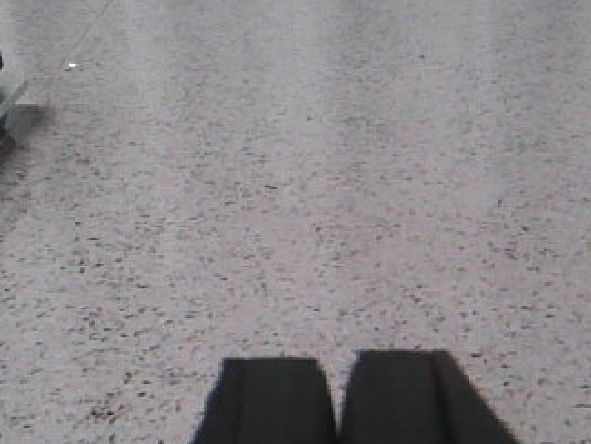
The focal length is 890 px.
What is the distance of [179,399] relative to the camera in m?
0.25

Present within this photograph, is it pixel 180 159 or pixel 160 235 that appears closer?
pixel 160 235

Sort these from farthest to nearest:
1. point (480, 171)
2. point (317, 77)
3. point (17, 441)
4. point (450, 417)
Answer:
point (317, 77), point (480, 171), point (17, 441), point (450, 417)

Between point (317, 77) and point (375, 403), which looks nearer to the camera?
point (375, 403)

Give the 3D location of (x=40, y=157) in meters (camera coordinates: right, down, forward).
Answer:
(-0.111, -0.028, 0.394)

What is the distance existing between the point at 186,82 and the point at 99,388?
0.24 m

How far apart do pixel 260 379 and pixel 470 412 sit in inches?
0.92

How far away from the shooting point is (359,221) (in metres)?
0.33

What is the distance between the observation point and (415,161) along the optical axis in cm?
37.3

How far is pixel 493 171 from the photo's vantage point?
36.1 centimetres

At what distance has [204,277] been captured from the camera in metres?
0.30

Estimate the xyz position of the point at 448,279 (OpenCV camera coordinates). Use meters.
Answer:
(0.050, 0.019, 0.295)

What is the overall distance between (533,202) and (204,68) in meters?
0.22

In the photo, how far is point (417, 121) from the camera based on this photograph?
0.41 m

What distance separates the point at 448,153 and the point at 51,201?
16.4cm

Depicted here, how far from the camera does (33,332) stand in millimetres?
281

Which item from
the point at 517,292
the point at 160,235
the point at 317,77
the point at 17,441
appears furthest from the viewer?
the point at 317,77

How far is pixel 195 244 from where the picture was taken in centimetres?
32.3

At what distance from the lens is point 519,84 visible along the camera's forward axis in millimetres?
444

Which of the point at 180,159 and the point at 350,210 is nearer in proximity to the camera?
the point at 350,210

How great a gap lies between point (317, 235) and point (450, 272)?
0.05m

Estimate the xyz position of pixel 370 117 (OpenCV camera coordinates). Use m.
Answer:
(0.035, -0.049, 0.416)

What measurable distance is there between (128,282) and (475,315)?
11.5cm
